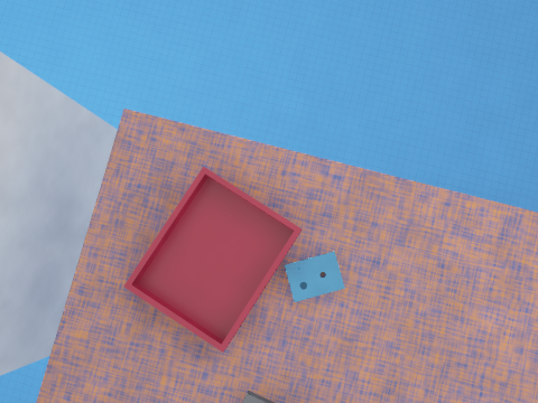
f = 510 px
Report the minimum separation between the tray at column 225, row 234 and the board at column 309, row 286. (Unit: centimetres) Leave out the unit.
0.6

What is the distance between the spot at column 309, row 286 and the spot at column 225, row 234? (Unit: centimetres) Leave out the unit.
15.6

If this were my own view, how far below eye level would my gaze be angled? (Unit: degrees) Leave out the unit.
83

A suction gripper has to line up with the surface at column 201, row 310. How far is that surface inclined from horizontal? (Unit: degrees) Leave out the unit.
0

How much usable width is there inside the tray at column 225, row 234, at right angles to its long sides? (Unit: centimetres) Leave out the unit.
16.5

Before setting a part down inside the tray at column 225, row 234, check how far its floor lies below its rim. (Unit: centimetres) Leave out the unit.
2.9

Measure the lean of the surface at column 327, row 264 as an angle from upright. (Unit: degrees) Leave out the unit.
90

